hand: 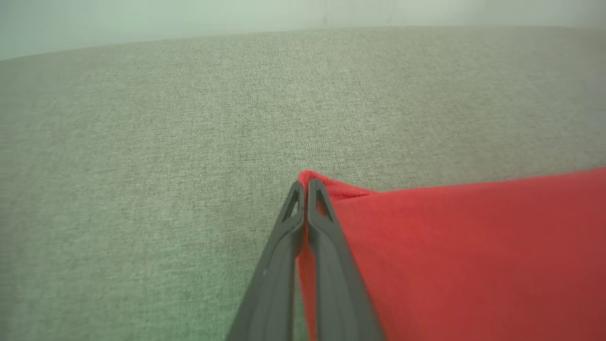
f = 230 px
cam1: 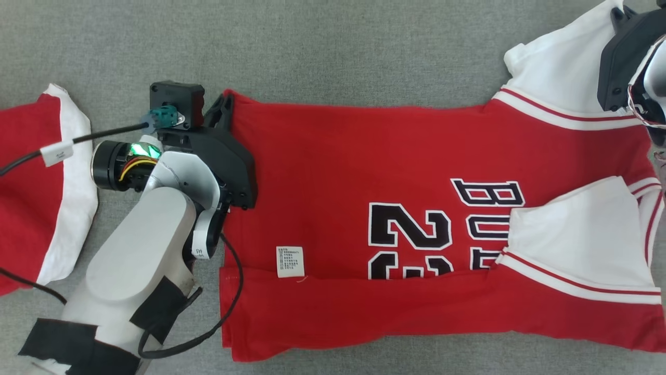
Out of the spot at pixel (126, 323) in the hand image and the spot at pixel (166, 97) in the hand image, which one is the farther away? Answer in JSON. {"result": "spot at pixel (166, 97) in the hand image"}
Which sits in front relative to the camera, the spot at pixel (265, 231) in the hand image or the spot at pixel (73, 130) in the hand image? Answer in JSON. {"result": "spot at pixel (265, 231) in the hand image"}
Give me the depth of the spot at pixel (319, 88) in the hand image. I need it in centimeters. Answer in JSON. {"result_cm": 15.5}
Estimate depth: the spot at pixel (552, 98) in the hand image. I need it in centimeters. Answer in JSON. {"result_cm": 15.9}
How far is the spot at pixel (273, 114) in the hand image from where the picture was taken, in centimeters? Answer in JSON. {"result_cm": 14.2}
